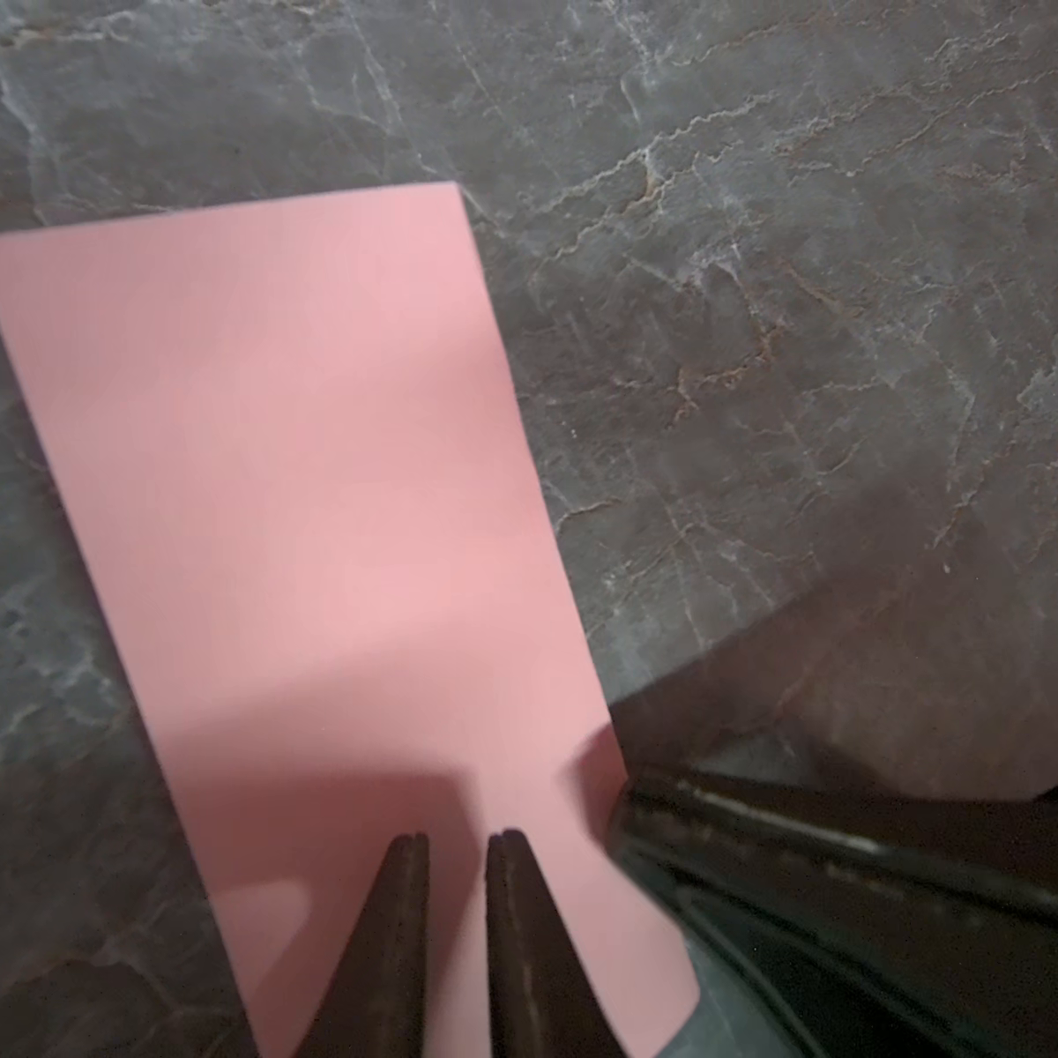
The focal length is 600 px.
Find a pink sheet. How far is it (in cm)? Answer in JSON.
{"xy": [263, 361], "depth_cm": 10.7}
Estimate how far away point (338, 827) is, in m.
0.096
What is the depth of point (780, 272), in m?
0.161
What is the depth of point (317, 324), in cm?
11.2
